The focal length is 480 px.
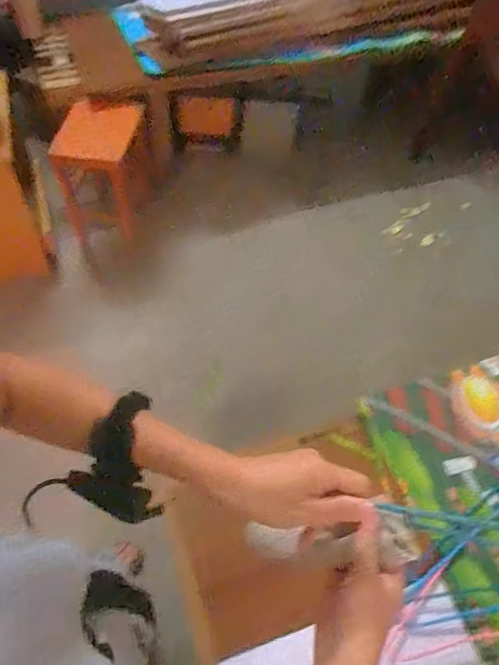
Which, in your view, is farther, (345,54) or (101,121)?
(345,54)

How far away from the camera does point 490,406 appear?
100.2 centimetres

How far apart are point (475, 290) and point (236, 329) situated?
1.040 meters

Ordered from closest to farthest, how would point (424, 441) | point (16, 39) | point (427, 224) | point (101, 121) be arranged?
point (424, 441) → point (101, 121) → point (16, 39) → point (427, 224)

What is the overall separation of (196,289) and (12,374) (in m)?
1.780

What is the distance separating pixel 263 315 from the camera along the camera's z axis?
2.233 m

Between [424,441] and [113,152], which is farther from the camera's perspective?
[113,152]

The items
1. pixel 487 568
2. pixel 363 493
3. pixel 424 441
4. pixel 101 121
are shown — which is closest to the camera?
pixel 363 493

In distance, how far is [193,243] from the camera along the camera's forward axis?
2115 millimetres

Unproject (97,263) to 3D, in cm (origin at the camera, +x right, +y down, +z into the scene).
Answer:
(-65.7, -29.6, 202.8)

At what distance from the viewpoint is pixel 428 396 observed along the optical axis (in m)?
0.996

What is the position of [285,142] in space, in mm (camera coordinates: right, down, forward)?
(148, -822, 2091)

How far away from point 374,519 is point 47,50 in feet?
6.461

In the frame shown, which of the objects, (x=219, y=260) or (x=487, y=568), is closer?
(x=487, y=568)

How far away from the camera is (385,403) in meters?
0.974

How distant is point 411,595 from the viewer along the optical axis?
794 mm

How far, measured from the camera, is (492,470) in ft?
3.055

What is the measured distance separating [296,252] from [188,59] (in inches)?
35.06

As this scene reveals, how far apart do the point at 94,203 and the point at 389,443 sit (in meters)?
1.482

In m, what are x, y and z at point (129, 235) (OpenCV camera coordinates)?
(-0.516, -0.413, 2.022)

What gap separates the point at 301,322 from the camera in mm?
2227

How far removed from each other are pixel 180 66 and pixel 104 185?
1.713 ft

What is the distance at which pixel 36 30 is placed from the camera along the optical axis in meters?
1.910
